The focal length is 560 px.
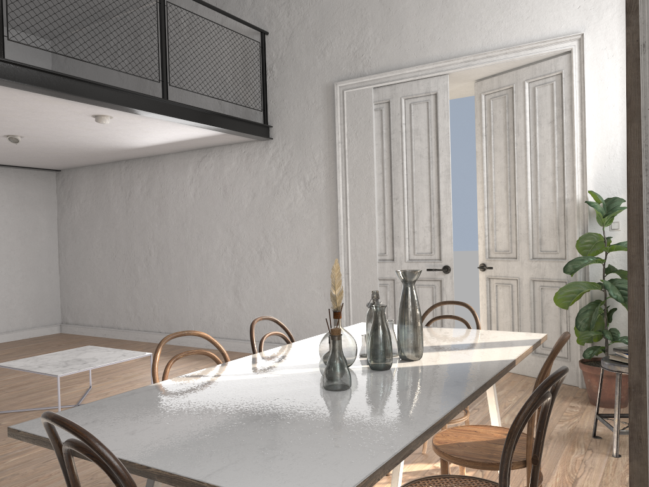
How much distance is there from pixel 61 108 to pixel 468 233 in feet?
145

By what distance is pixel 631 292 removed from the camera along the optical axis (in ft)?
4.90

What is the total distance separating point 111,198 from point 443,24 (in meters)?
5.05

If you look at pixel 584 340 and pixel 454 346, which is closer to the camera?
pixel 454 346

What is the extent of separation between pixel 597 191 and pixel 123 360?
4.07m

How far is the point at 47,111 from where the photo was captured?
4.77 meters

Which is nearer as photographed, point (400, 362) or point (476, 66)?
point (400, 362)

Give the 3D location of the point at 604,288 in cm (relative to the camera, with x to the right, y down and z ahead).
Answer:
(201, 29, 403)

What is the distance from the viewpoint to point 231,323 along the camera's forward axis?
6.75 meters

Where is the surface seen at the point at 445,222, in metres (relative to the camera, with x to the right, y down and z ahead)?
(1.15, -0.24, 5.31)

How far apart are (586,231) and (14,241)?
7.40 metres

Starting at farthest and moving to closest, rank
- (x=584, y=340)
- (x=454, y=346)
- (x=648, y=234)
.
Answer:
(x=584, y=340) > (x=454, y=346) > (x=648, y=234)

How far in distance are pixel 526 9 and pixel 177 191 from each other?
4.51 metres

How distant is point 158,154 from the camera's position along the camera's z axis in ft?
23.7

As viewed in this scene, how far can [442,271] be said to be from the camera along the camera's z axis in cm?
534

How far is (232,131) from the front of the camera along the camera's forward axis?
581 centimetres

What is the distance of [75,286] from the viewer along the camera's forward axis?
330 inches

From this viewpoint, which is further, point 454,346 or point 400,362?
point 454,346

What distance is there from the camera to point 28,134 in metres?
5.74

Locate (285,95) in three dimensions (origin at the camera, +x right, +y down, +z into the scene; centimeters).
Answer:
(-43, -169, 623)

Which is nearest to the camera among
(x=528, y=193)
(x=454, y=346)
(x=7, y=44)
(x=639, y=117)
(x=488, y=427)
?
(x=639, y=117)

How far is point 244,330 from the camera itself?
21.8ft

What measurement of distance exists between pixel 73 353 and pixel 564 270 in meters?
4.07
